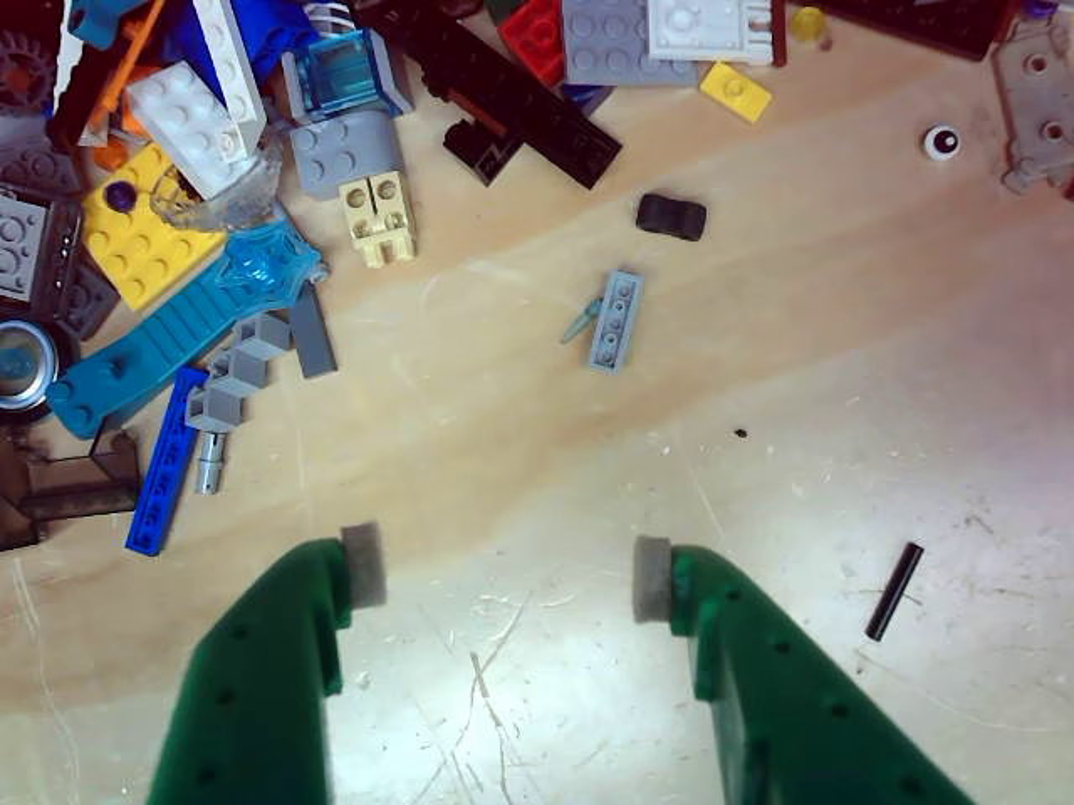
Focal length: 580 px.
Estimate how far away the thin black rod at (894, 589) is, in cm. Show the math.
True size: about 3.1 cm
Endpoints: (871, 636), (916, 545)
Size in the image = sqrt((916 - 871)^2 + (636 - 545)^2) = 102 px
Distance = focal length * true size / size in the image = 580 * 3.1 / 102 = 17.6 cm
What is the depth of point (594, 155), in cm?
17.9
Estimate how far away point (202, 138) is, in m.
0.174
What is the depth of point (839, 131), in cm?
18.0
